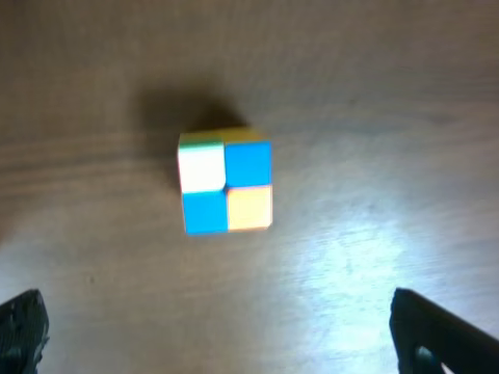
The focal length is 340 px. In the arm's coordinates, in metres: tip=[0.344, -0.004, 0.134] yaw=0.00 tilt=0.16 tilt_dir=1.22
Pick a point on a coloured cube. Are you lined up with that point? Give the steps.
Coloured cube: at (224, 155)
Where the gripper would land: (201, 200)
Offset right in the picture ≈ 0.012 m
Offset up in the picture ≈ 0.025 m
Picture right, in the arm's axes = (cos(yaw), sin(yaw)) = (cos(0.00), sin(0.00)) = (1.000, 0.000)
Picture up, in the arm's axes = (-sin(yaw), cos(yaw)) = (0.000, 1.000)
Move = offset right * picture right + offset up * picture up = 0.012 * (1.000, 0.000) + 0.025 * (0.000, 1.000) = (0.012, 0.025) m
Target = tip + move = (0.344, -0.004) + (0.012, 0.025) = (0.356, 0.021) m
Length of the move = sqrt(0.012^2 + 0.025^2) = 0.028 m
Lined up (within 0.02 m)? 0.028 >= 0.02, so no
